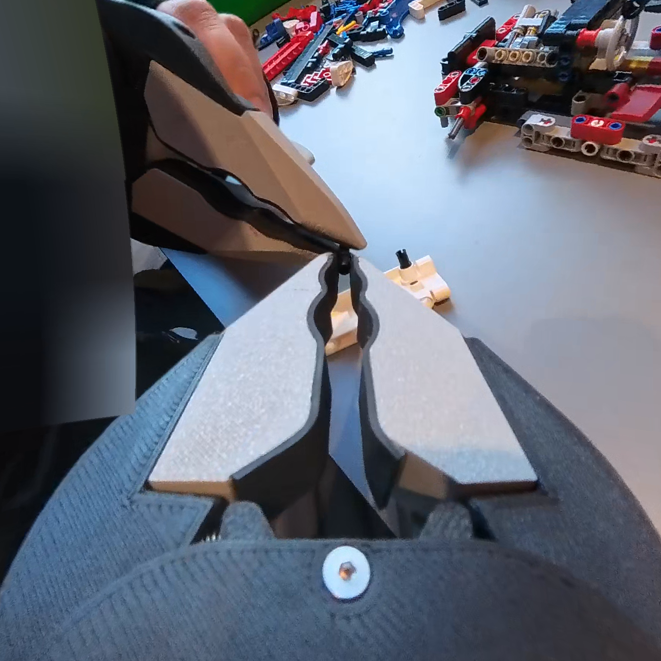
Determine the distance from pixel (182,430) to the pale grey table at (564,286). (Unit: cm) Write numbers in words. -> sixteen centimetres
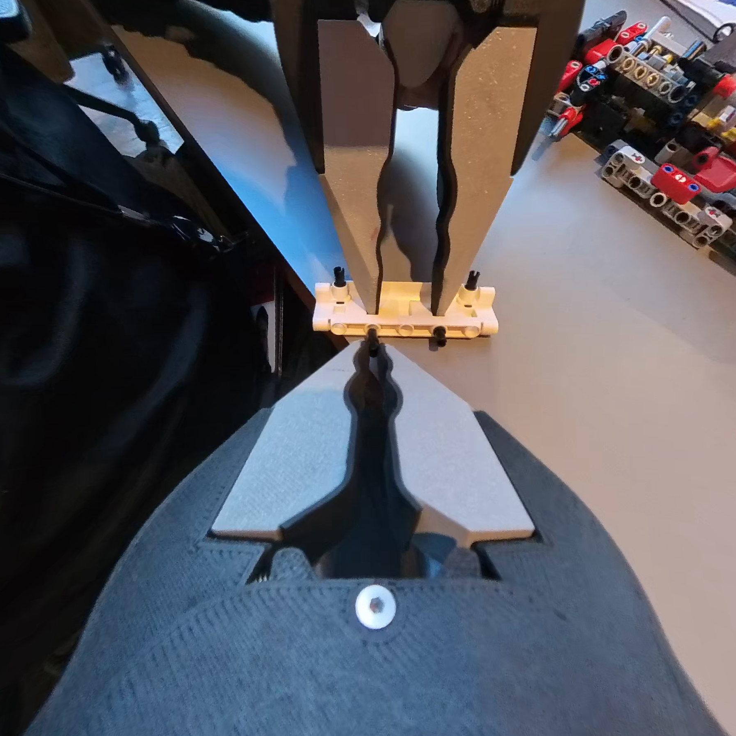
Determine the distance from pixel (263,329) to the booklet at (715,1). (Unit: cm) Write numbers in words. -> forty-three centimetres
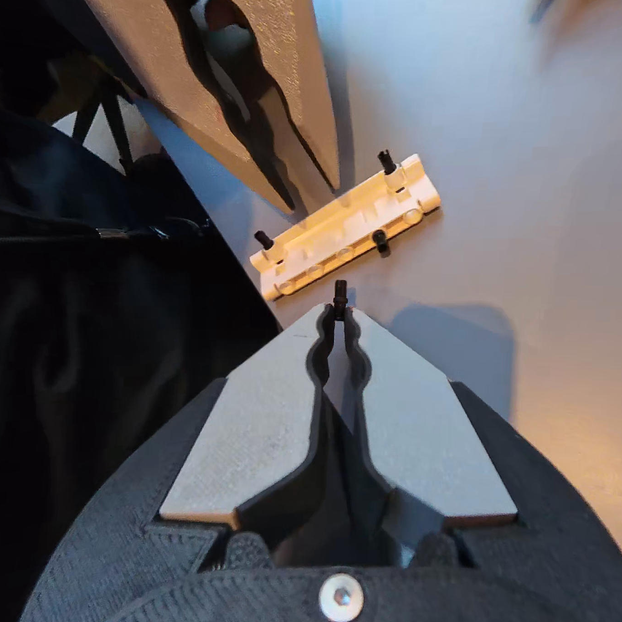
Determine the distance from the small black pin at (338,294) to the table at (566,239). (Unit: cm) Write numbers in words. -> nine centimetres
